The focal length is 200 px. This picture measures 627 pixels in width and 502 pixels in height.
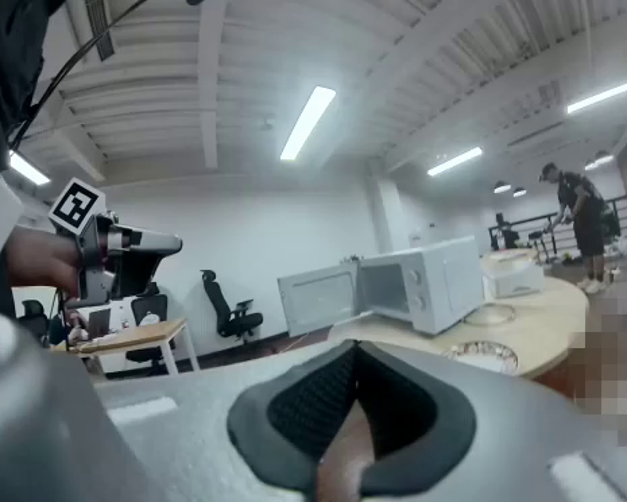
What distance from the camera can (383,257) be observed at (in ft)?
2.29

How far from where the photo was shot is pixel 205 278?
8.772 ft

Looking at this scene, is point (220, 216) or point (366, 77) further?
point (220, 216)

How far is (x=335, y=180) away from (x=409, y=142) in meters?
1.54

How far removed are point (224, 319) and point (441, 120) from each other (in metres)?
4.17

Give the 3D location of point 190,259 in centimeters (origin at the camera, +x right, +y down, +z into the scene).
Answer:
(-176.2, 13.1, 282.7)

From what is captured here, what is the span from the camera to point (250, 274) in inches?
121.33

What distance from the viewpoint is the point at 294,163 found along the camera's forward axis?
136.59 inches

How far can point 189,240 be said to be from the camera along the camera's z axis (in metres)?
2.85

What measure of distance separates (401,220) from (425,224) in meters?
1.04

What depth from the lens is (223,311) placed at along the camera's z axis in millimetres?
2471

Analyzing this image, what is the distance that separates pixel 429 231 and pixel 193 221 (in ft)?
15.63

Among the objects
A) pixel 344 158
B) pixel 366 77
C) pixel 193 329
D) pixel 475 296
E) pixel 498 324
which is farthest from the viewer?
pixel 344 158

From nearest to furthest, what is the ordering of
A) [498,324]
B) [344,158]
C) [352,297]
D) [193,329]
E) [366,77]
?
[498,324], [352,297], [366,77], [193,329], [344,158]

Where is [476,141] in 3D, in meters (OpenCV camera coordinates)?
(3.415, -2.414, 3.171)

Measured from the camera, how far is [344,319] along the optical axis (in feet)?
2.80

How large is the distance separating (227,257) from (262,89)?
7.303 ft

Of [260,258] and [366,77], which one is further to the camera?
[260,258]

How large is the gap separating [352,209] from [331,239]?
0.75 m

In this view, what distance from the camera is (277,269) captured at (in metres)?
3.22

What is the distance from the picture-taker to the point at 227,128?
244.7cm

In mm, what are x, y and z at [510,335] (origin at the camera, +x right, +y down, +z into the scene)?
(458, 213, 330)

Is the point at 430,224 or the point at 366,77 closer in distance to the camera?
the point at 366,77
